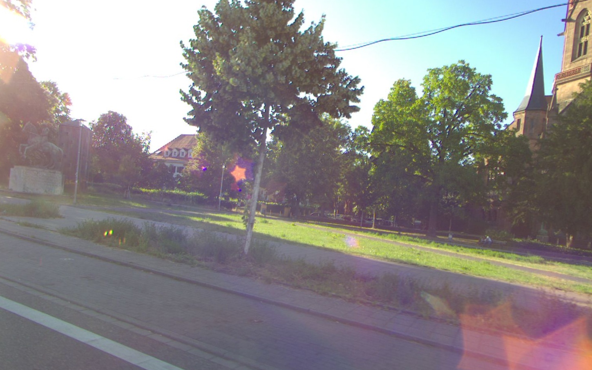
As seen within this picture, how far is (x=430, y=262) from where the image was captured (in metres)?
14.3

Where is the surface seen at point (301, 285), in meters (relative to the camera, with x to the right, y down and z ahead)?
(0.10, 1.78, 7.29)

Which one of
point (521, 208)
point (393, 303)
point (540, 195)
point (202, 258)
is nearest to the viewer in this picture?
point (393, 303)

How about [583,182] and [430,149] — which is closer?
[583,182]

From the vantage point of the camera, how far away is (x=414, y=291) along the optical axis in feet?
25.3

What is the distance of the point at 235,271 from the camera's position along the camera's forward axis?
800 cm

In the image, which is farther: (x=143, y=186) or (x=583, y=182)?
(x=143, y=186)

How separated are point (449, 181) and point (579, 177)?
9426 mm

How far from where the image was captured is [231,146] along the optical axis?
8927 mm

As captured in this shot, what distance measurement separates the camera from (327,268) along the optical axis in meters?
9.45

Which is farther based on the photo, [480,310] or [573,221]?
[573,221]

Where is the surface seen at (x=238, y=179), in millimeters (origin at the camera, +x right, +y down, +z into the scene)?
(-7164, -679, 50030)

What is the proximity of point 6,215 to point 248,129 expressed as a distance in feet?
31.5

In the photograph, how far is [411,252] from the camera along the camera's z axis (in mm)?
18006

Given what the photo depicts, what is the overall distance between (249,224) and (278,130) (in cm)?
208

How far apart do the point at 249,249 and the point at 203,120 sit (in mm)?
2891

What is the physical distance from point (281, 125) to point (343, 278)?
11.5ft

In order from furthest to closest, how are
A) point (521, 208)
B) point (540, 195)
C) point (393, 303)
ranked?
point (521, 208) > point (540, 195) > point (393, 303)

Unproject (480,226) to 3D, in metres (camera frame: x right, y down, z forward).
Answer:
(30.50, 6.77, 68.25)

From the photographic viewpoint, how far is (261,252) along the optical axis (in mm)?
9141

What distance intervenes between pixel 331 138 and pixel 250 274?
38475 mm

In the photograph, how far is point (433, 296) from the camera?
7592 mm

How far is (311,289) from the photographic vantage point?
23.5 ft
